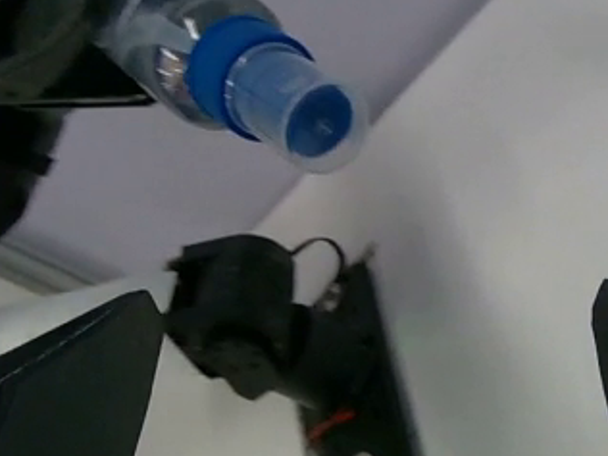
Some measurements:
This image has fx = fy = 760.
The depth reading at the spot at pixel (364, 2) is 68.3 cm.
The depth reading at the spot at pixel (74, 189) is 79.2 cm.
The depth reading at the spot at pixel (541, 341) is 41.7 cm.
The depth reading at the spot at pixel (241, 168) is 78.6 cm.
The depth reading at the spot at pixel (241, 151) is 77.4 cm.
